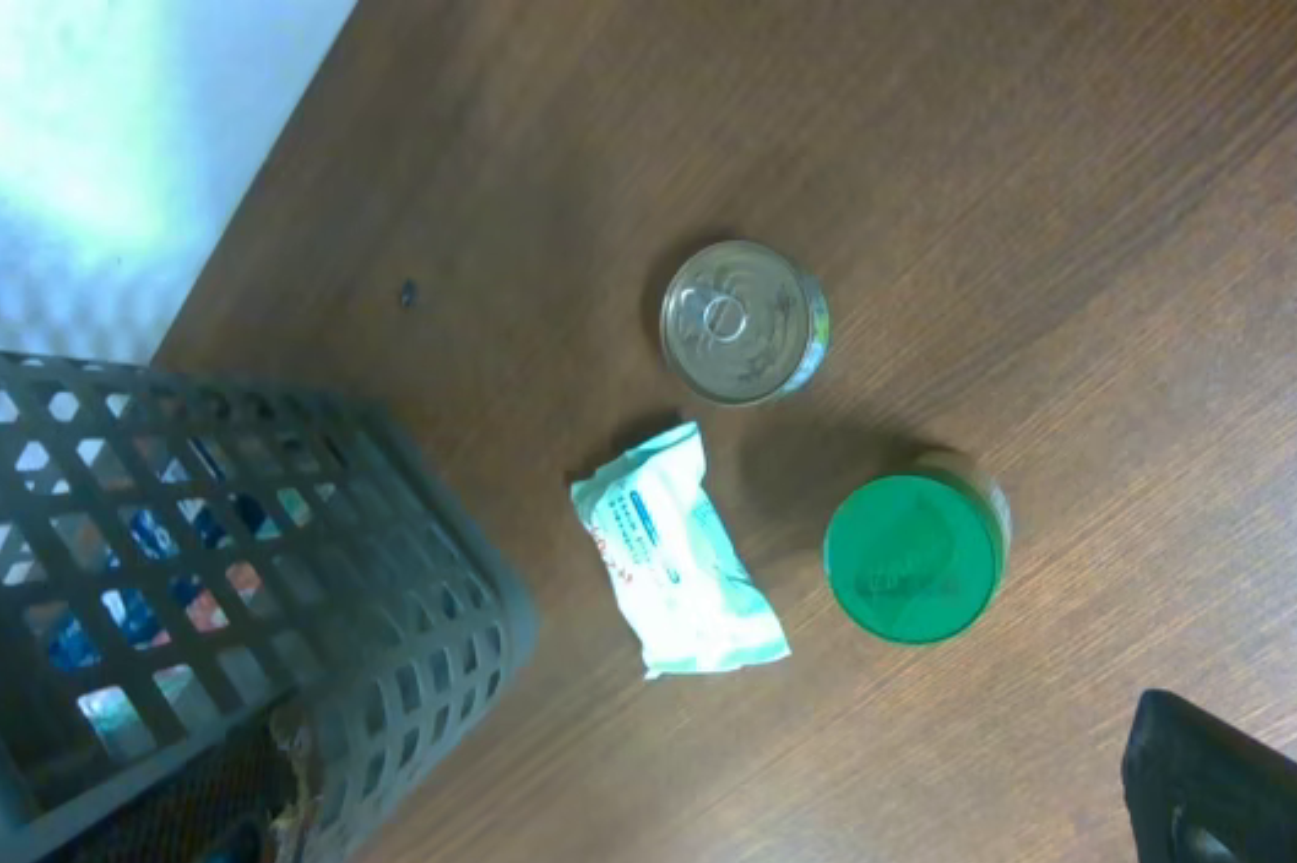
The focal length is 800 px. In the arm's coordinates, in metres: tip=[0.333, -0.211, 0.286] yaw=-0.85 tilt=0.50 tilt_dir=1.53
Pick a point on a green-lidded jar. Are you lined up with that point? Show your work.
Green-lidded jar: at (918, 538)
Where the gripper would land: (947, 485)
Error right in the image ≈ -0.010 m
Error up in the image ≈ -0.020 m
Image right, in the arm's axes = (cos(yaw), sin(yaw)) = (cos(-0.85), sin(-0.85)) = (0.660, -0.751)
Image up, in the arm's axes = (-sin(yaw), cos(yaw)) = (0.751, 0.660)
Move = error right × image right + error up × image up = -0.010 × (0.660, -0.751) + (-0.020) × (0.751, 0.660) = (-0.022, -0.006) m
Target = tip + move = (0.333, -0.211) + (-0.022, -0.006) = (0.311, -0.217) m
Distance to move = √((-0.022)² + (-0.006)²) = 0.023 m
Lined up (within 0.02 m)? 0.023 ≥ 0.02, so no
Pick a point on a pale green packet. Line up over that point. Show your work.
Pale green packet: at (690, 599)
Where the gripper would land: (947, 485)
Error right in the image ≈ -0.124 m
Error up in the image ≈ -0.068 m
Image right, in the arm's axes = (cos(yaw), sin(yaw)) = (cos(-0.85), sin(-0.85)) = (0.660, -0.751)
Image up, in the arm's axes = (-sin(yaw), cos(yaw)) = (0.751, 0.660)
Move = error right × image right + error up × image up = -0.124 × (0.660, -0.751) + (-0.068) × (0.751, 0.660) = (-0.133, 0.048) m
Target = tip + move = (0.333, -0.211) + (-0.133, 0.048) = (0.200, -0.163) m
Distance to move = √((-0.133)² + 0.048²) = 0.141 m
Lined up before moving (within 0.02 m)? 0.141 ≥ 0.02, so no
